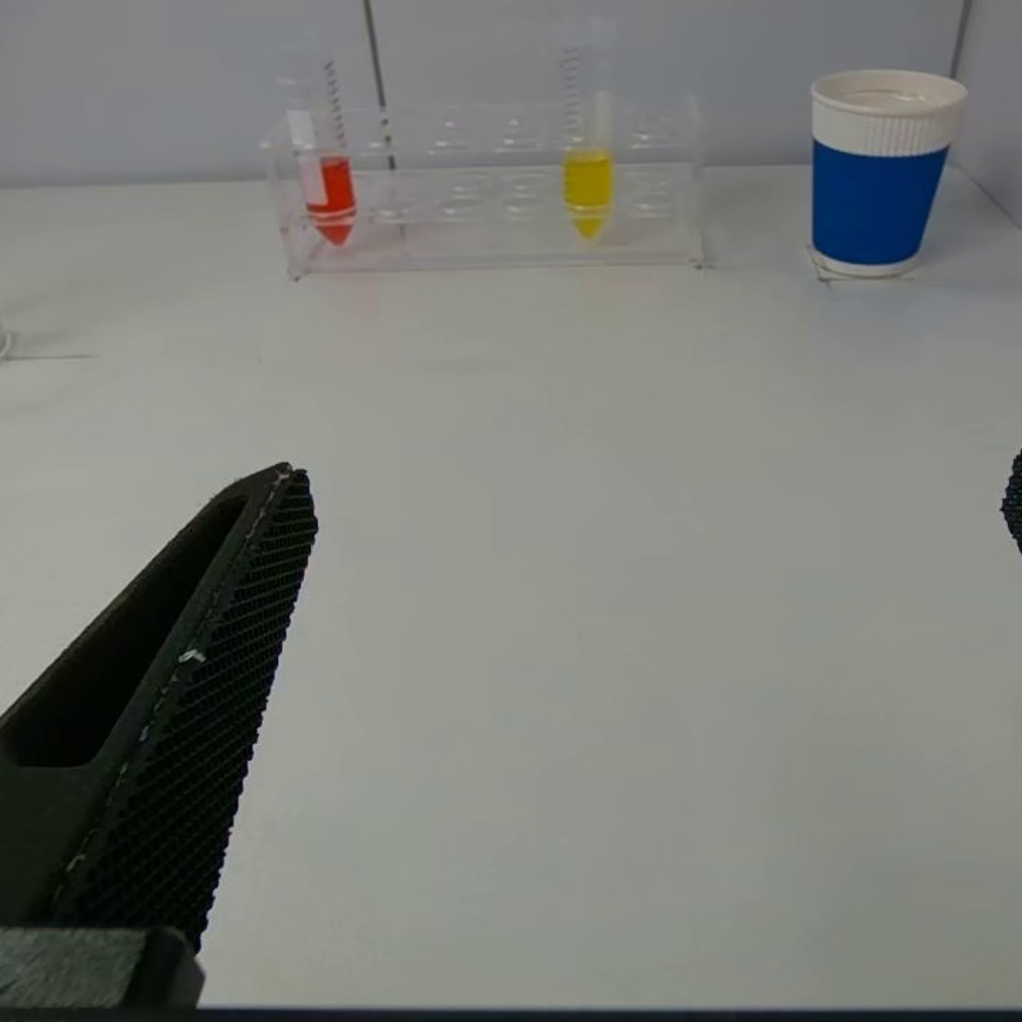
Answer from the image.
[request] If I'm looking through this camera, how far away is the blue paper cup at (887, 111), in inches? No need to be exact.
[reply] 17 in
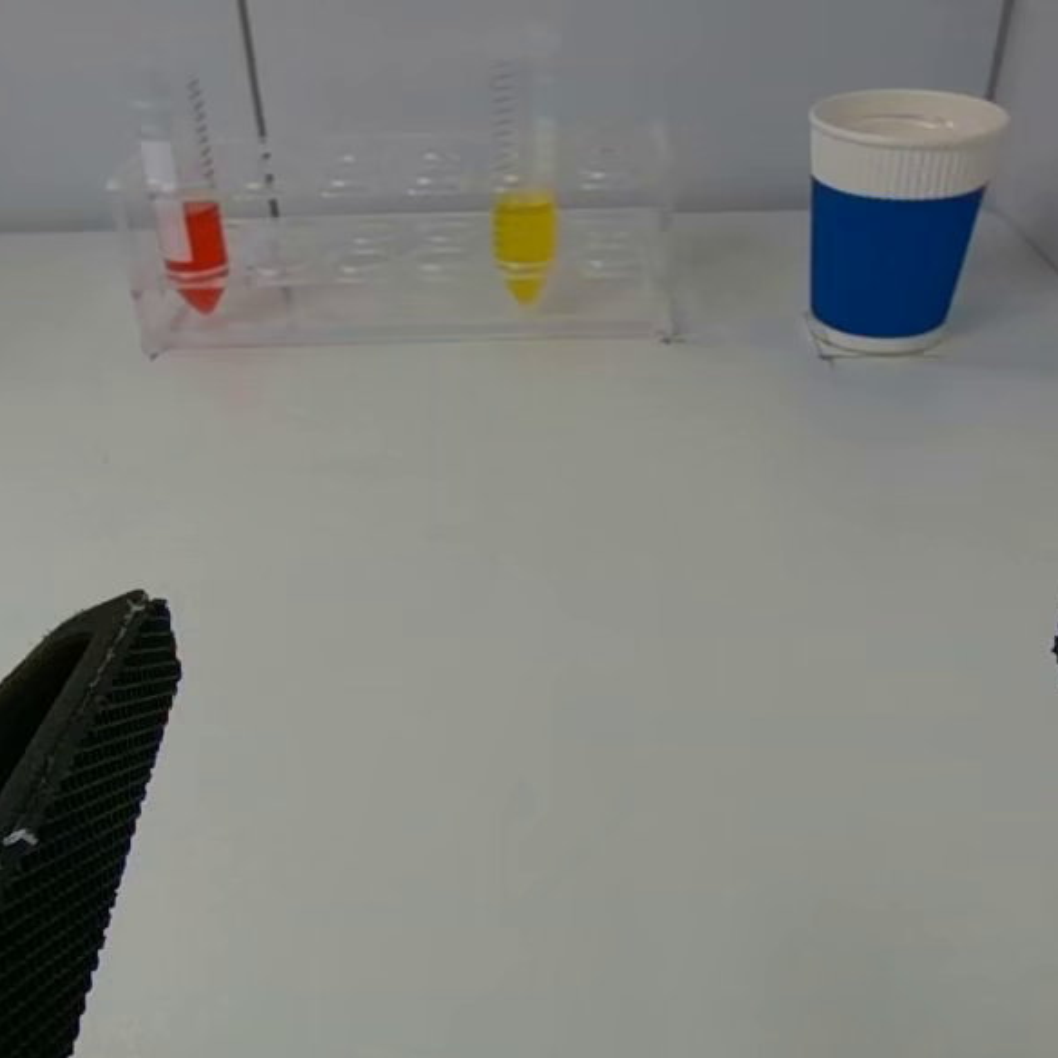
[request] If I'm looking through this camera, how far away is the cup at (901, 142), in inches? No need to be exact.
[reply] 17 in
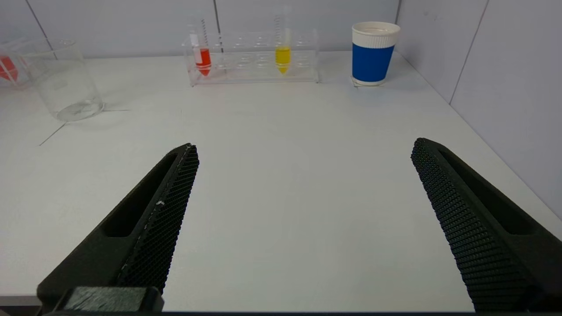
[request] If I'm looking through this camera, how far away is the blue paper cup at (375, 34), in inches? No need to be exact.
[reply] 17 in
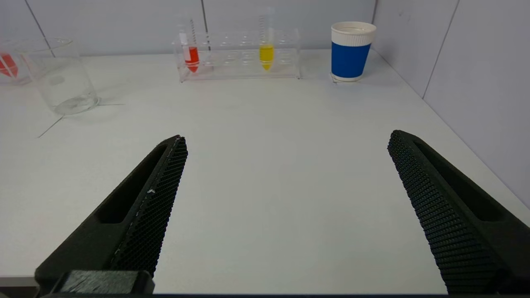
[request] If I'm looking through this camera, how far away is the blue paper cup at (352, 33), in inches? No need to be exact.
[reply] 17 in
